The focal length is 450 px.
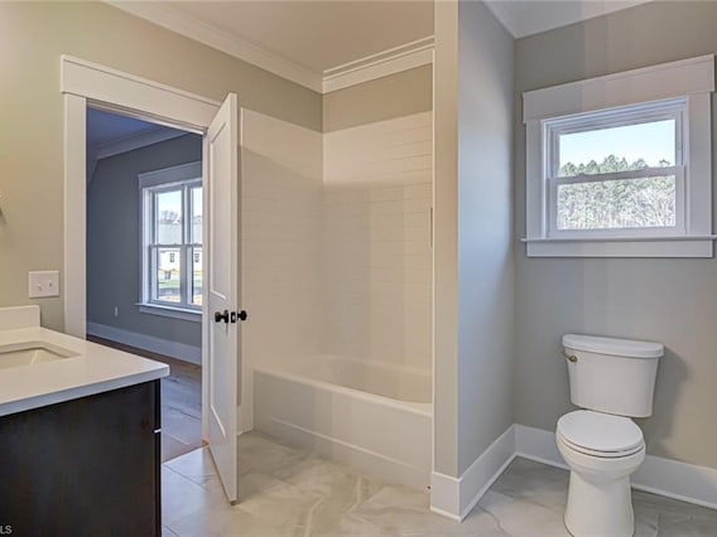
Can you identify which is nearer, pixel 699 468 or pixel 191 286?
pixel 699 468

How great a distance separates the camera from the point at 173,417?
10.7ft

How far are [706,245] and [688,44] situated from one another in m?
0.97

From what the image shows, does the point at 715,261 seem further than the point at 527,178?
No

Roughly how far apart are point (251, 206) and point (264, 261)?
0.40 meters

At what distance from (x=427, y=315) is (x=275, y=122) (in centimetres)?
174

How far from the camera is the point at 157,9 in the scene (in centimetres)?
247

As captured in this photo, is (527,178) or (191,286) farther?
(191,286)

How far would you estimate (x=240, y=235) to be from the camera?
3.05m

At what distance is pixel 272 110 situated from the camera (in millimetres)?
3185

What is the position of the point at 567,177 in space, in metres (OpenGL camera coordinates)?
(1.18, 0.52, -2.51)

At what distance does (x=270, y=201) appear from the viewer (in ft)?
10.5

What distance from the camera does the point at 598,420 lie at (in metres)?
1.98

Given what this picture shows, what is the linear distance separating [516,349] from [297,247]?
1719 millimetres

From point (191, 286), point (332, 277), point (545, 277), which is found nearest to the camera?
point (545, 277)

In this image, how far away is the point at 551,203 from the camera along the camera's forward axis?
2.56 meters

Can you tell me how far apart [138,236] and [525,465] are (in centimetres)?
498

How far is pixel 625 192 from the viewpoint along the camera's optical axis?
7.70ft

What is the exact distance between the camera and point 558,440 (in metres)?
1.94

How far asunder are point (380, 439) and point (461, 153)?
1510mm

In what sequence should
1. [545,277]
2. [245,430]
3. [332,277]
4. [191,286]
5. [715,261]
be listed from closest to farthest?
[715,261]
[545,277]
[245,430]
[332,277]
[191,286]

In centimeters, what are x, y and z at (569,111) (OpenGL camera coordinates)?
(115, 85, -242)

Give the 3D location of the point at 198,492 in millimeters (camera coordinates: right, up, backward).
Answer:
(-797, -1118, -2239)
